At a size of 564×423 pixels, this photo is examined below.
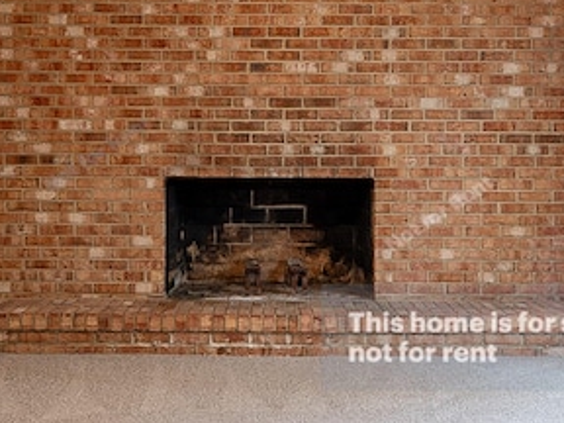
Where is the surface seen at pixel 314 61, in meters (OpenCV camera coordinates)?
(0.19, -0.91, 4.73)

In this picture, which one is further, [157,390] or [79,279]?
[79,279]

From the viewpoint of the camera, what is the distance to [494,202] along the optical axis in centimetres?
480

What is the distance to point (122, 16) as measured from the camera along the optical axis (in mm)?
4674

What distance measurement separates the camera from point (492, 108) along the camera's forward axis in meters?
4.76

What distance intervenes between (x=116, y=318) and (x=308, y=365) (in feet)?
3.52

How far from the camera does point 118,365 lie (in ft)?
13.6

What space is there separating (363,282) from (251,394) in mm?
1680

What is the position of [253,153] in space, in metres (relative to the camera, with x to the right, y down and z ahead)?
(-0.17, -0.35, 4.78)

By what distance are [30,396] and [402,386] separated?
1.71m

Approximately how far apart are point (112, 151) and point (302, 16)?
1.41 meters

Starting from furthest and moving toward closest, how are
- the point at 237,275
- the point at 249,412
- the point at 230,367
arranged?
the point at 237,275
the point at 230,367
the point at 249,412

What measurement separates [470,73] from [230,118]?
1481 mm

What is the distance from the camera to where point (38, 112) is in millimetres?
4710

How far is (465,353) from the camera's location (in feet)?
14.2

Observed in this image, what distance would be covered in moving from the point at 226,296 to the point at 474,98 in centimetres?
192

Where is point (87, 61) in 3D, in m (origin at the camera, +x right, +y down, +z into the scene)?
(-1.18, -0.91, 4.69)

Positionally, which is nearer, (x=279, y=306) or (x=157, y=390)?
(x=157, y=390)

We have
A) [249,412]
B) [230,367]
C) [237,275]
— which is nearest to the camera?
[249,412]

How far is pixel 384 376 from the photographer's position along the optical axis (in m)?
3.96

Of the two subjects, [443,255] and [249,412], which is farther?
[443,255]

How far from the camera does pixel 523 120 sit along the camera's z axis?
477 cm

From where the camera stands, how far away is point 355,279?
523 centimetres
